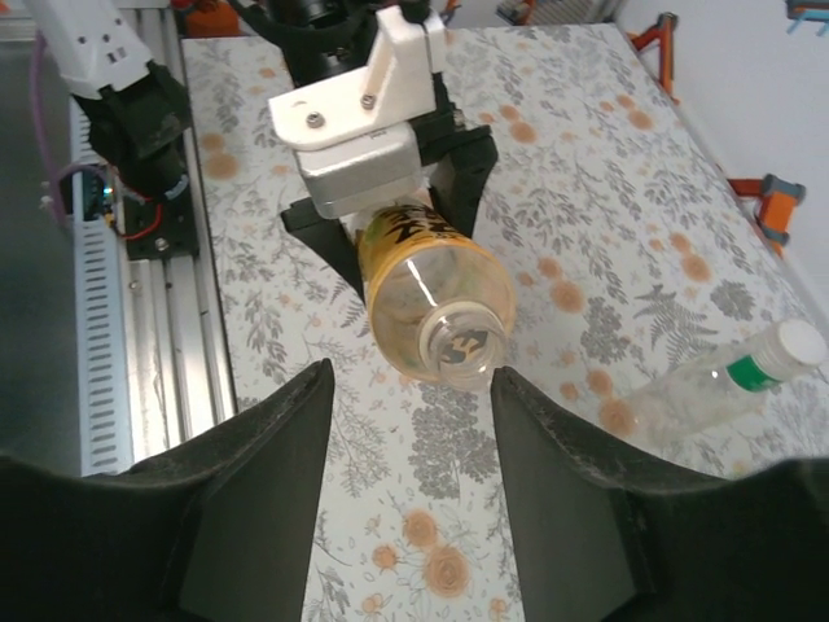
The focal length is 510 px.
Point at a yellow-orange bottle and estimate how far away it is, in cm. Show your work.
Location: (428, 279)
Edges: (385, 358), (473, 241)
Span in the image = √((473 - 385)² + (358 - 241)²) = 146 px
Physical span ≈ 5.9 cm
Distance = focal length × physical span / span in the image = 510 × 5.9 / 146 = 20.6 cm
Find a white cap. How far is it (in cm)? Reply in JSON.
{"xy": [790, 344], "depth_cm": 36.5}
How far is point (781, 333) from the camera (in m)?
0.369
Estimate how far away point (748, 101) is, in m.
0.726
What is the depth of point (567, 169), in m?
0.698
